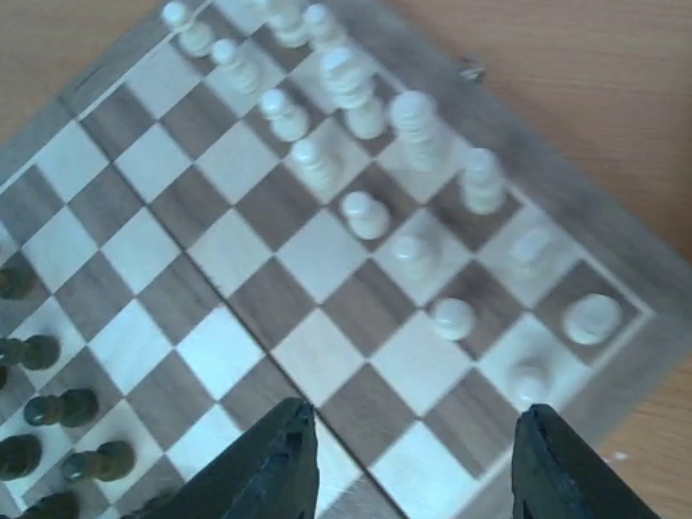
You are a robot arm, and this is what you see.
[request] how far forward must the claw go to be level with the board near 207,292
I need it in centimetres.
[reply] 13.4 cm.
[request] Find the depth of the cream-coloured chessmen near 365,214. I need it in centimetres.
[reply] 21.8 cm.
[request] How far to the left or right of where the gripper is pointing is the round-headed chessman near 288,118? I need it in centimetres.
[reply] Left 5.7 cm.
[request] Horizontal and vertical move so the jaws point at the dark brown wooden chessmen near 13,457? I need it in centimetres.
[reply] Left 16.5 cm / down 11.4 cm.
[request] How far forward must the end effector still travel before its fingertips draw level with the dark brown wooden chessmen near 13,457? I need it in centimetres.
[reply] 8.9 cm.
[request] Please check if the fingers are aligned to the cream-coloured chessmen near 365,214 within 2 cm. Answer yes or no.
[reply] No.
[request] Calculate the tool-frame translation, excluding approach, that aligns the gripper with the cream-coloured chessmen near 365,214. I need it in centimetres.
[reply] Left 2.1 cm / down 2.2 cm.
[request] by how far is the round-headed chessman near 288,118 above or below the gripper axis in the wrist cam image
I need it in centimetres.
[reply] Up 0.3 cm.
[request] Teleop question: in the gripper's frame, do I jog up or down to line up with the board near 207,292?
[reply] Down.
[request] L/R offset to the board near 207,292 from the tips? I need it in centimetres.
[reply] Left 9.2 cm.
